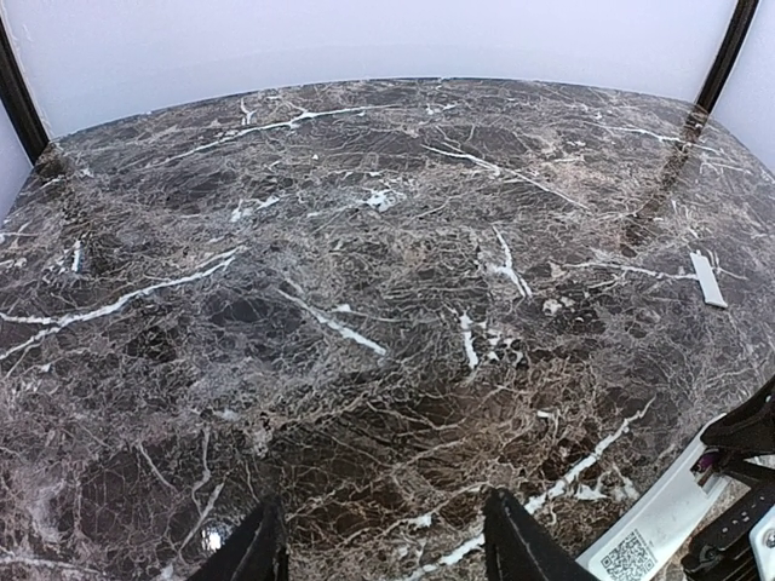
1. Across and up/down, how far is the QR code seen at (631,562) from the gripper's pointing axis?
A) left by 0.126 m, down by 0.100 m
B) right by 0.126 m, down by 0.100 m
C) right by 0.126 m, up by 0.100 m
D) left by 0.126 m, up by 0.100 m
B
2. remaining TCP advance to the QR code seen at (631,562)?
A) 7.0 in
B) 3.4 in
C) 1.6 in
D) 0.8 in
D
